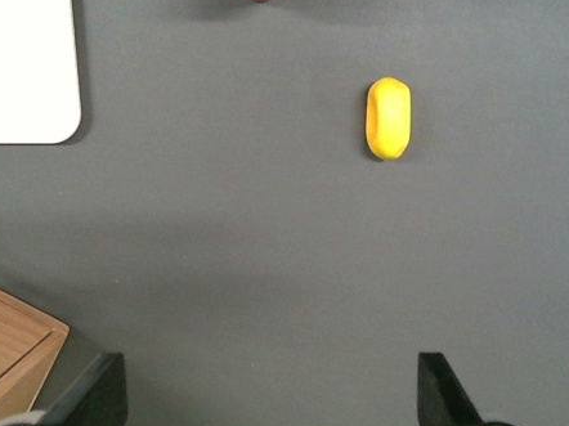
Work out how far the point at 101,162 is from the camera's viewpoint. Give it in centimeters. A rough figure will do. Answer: 55 cm
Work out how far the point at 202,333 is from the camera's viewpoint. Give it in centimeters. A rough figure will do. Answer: 60 cm
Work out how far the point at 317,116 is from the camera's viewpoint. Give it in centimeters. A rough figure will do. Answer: 53 cm
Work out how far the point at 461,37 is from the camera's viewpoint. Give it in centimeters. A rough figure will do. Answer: 50 cm
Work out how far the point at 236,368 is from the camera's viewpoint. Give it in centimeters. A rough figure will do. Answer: 61 cm
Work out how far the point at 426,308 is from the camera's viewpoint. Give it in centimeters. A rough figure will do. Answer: 58 cm
